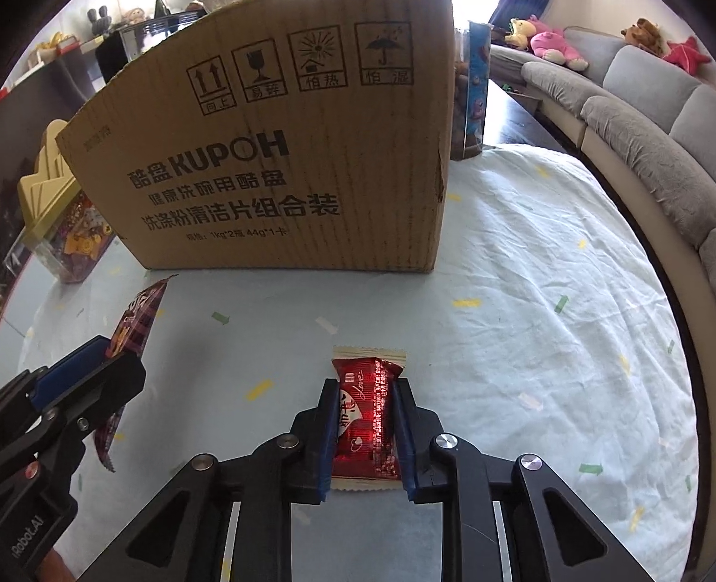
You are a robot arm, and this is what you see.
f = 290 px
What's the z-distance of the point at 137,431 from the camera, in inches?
Its depth is about 4.7in.

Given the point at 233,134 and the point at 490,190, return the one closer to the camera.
The point at 233,134, by the look of it.

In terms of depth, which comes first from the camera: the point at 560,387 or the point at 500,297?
The point at 560,387 is closer.

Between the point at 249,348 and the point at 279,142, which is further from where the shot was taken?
Farther: the point at 249,348

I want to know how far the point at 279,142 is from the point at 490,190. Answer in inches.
My estimate is 6.8in.

